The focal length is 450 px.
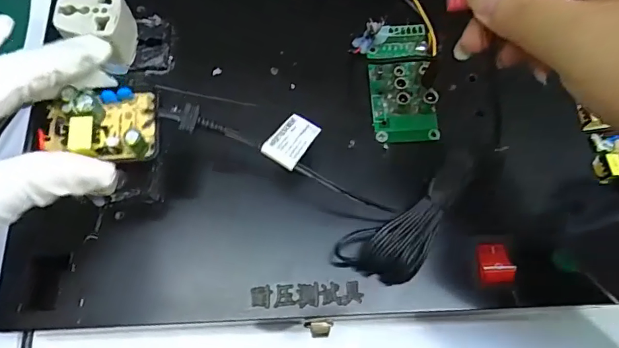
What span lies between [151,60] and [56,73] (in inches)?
4.00

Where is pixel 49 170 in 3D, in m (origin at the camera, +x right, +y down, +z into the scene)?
(-0.114, -0.002, 0.199)

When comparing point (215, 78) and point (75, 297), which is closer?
point (75, 297)

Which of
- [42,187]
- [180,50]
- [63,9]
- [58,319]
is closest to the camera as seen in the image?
[42,187]

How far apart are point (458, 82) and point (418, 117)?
4.0 cm

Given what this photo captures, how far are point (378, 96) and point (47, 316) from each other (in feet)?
0.75

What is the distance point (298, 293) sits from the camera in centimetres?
24.8

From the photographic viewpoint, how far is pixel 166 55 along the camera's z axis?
0.29 metres

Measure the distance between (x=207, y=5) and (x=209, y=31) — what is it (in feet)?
0.08

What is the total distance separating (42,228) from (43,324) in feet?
0.17

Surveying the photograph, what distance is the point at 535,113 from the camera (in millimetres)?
290

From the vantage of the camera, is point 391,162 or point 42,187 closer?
point 42,187

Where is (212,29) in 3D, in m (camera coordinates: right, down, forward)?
(-0.067, -0.099, 0.312)

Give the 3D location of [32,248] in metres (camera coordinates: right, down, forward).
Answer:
(-0.152, 0.041, 0.249)

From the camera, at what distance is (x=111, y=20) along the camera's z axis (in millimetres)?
265

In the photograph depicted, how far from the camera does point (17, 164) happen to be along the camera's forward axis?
19.3 centimetres

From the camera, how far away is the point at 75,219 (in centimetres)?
25.5

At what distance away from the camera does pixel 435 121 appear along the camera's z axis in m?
0.28

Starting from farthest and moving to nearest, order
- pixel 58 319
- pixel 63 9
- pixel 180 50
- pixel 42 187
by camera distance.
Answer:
pixel 180 50 > pixel 63 9 > pixel 58 319 > pixel 42 187

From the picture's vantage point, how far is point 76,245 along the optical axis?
25.2cm

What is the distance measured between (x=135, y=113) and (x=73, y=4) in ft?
0.33

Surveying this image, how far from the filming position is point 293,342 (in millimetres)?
294

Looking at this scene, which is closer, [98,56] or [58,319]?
[98,56]
